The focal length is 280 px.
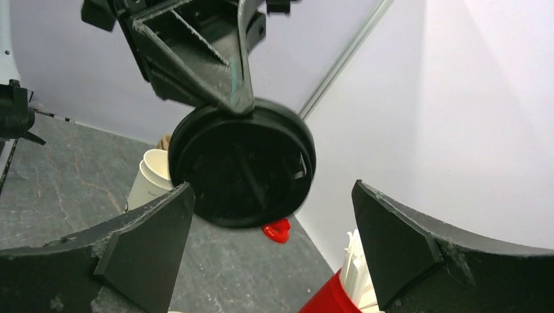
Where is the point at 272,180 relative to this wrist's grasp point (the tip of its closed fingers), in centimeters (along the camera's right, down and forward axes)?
(0.0, -0.3, 1.7)

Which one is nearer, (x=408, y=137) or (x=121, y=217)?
(x=121, y=217)

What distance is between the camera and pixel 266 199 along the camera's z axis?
17.3 cm

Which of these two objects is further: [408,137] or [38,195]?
[408,137]

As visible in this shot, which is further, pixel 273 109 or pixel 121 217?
pixel 273 109

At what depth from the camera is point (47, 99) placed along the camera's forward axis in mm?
657

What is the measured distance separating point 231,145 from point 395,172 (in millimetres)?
706

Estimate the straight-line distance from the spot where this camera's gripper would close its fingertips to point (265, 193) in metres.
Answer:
0.022

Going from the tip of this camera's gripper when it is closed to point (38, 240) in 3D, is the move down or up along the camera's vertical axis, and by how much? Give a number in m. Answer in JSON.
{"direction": "down", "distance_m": 0.097}

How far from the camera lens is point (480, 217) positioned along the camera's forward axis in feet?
2.013

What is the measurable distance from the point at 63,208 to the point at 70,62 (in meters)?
0.375

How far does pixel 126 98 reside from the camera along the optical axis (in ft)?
2.405

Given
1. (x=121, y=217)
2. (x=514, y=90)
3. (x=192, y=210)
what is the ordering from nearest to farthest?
(x=121, y=217), (x=192, y=210), (x=514, y=90)

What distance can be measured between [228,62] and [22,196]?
45.3 cm

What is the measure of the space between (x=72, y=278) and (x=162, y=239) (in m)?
0.048

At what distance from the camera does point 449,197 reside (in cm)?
66.3

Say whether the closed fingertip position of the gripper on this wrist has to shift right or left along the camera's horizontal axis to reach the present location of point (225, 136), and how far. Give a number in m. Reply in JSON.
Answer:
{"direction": "left", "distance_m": 0.025}

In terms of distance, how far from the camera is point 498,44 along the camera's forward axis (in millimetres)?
663

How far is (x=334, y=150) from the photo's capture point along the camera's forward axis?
0.919 meters

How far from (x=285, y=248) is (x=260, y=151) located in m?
0.626

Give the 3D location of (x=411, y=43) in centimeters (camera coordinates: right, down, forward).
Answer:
(39.5, -33.3, 81.6)

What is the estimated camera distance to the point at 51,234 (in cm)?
40.0

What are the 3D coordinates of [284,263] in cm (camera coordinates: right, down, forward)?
(2.1, 25.4, 67.1)

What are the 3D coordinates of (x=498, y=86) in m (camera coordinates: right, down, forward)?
(0.515, -0.165, 0.647)

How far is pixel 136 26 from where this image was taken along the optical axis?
155 millimetres

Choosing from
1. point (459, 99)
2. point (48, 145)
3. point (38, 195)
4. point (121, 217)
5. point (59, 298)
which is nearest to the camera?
point (59, 298)

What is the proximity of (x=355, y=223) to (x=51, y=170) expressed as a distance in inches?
28.00
